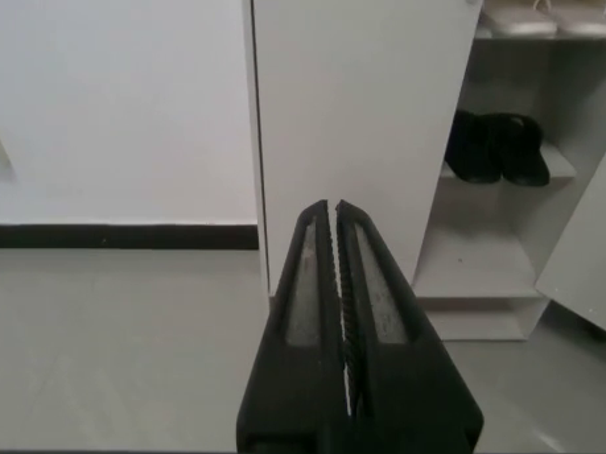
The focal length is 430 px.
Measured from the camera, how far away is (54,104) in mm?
734

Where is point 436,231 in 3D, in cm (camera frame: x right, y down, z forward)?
(24.5, 0.8, 80.3)

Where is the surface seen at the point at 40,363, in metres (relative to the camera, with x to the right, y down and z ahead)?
(-0.455, 0.237, 0.740)

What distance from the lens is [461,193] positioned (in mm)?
875

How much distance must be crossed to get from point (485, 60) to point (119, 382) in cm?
79.8

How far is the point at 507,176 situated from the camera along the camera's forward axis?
0.600 m

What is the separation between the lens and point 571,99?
630 mm

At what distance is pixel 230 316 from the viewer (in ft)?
2.668

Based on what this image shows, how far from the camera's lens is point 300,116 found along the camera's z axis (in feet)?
1.579

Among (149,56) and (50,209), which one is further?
(50,209)

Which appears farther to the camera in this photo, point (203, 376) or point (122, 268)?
point (122, 268)

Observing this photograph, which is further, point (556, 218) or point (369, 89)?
point (556, 218)

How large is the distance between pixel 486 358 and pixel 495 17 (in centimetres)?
55.8

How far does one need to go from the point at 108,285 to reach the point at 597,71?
885 millimetres

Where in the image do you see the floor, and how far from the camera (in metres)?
(75,345), 0.765 metres

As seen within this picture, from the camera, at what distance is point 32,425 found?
26.12 inches

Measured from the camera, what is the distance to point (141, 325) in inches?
31.28

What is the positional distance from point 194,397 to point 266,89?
1.657ft
